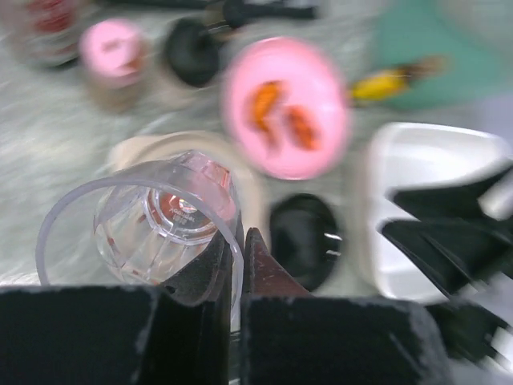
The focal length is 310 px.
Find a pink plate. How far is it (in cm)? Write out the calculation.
Pixel: (289, 60)
Endpoints: (280, 38), (290, 178)
Size in the image = sqrt((290 - 280)^2 + (178 - 38)^2) = 140 px
Actual size ≈ 19.8 cm
Depth = focal length * actual size / size in the image = 310 * 19.8 / 140 = 43.8 cm
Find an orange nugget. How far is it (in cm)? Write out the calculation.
Pixel: (305, 135)
Endpoints: (294, 105), (309, 149)
Size in the image = sqrt((309 - 294)^2 + (149 - 105)^2) = 46 px
Actual size ≈ 6.7 cm
Depth = focal length * actual size / size in the image = 310 * 6.7 / 46 = 45.2 cm
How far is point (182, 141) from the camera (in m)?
0.384
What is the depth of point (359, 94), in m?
0.489
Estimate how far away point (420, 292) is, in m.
0.528
